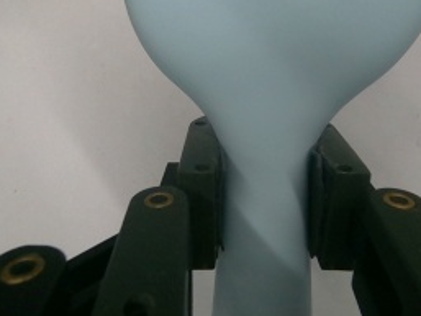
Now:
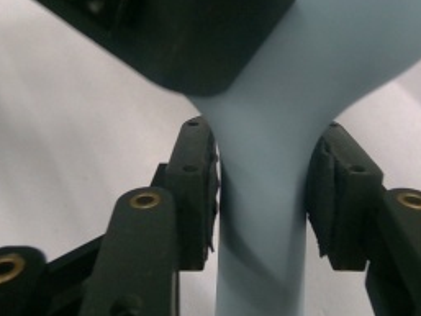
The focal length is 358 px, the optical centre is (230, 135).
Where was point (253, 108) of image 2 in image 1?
moved
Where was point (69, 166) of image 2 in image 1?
[16, 61]
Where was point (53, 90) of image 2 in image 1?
out of view
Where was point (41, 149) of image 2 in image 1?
out of view
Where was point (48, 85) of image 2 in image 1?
out of view
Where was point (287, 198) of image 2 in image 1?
moved
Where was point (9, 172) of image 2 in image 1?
out of view
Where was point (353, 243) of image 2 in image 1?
on the gripper
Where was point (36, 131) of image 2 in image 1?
out of view
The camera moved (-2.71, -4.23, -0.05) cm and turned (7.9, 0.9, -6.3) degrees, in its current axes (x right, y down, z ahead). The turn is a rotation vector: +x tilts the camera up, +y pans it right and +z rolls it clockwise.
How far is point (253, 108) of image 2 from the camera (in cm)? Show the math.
Match in image 1: it moved, so can't triangulate
Depth by eye ≈ 7.3 cm
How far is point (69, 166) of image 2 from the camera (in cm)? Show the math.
Match in image 1: (16, 61)
Lens distortion: small
With the camera's turn undone = (16, 61) rotated by (-7.9, -0.9, 6.3) degrees = (20, 88)
Shift in y = 88 - 166 = -78 px
Pixels from centre = 88 - 135 = -47 px
Depth = (focal length * move down - pixels from centre * move ahead) / shift = (358 * (-4.23) - (-47) * (-0.05)) / (-78) = (-1514.34 - 2.35) / (-78) = -1516.69 / (-78) = 19.4 cm
